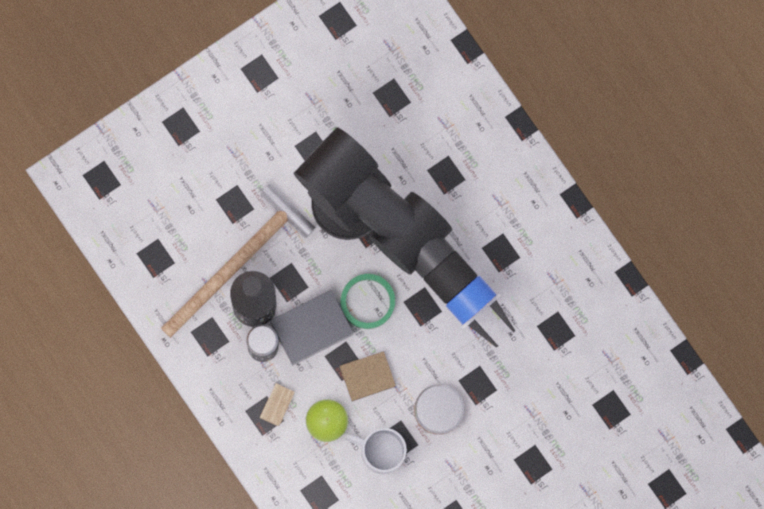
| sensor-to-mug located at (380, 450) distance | 4.74 meters |
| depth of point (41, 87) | 5.75 meters |
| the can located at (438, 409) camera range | 4.72 meters |
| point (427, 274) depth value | 4.64 meters |
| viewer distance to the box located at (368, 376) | 4.73 meters |
